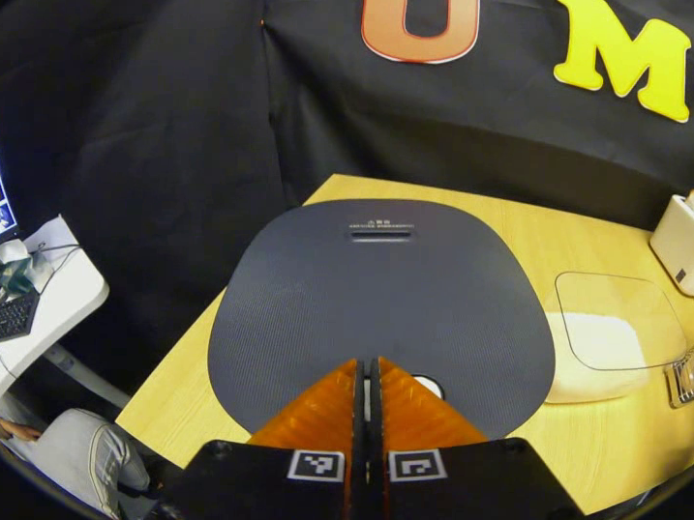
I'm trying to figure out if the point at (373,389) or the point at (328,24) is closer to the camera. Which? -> point at (373,389)
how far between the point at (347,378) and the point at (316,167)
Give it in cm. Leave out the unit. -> 77.9
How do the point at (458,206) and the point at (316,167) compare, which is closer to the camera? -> point at (458,206)
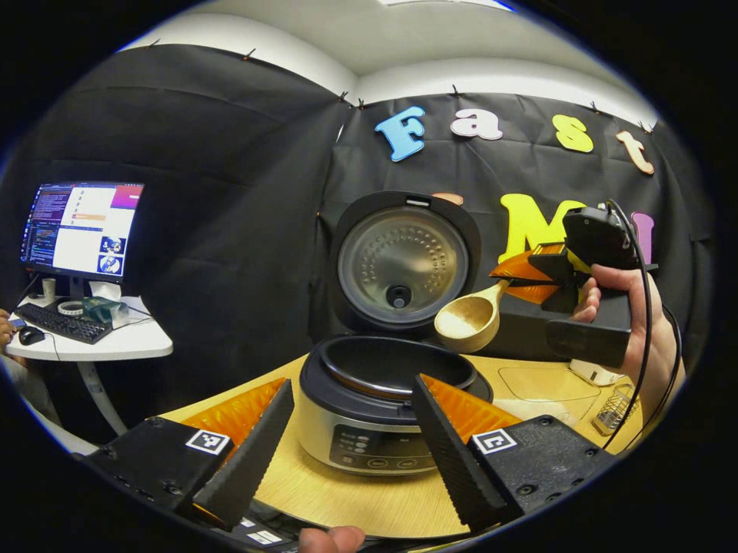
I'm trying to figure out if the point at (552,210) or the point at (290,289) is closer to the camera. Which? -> point at (552,210)
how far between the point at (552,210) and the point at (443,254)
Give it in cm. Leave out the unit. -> 61.2
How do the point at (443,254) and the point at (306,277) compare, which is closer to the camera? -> point at (443,254)
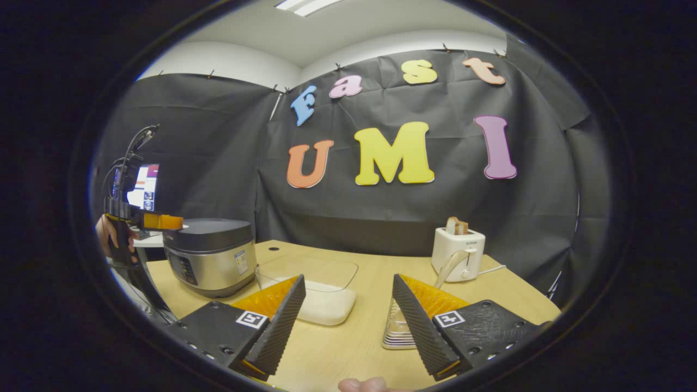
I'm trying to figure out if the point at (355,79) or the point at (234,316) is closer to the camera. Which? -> point at (234,316)
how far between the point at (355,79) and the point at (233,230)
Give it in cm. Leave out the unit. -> 118.0
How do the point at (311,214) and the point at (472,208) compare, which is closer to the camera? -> point at (472,208)
